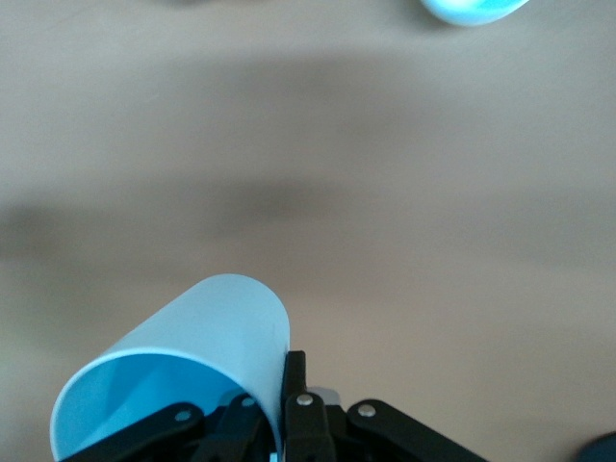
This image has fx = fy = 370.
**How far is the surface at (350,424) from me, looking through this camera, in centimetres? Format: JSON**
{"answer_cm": 11}

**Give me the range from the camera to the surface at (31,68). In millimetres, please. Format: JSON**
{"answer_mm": 374}

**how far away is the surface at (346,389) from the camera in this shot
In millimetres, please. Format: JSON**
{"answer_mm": 476}

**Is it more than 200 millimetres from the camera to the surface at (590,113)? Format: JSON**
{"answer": true}

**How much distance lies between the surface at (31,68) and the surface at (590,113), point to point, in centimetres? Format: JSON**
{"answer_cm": 51}

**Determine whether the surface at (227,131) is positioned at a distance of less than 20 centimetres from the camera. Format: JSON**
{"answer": false}

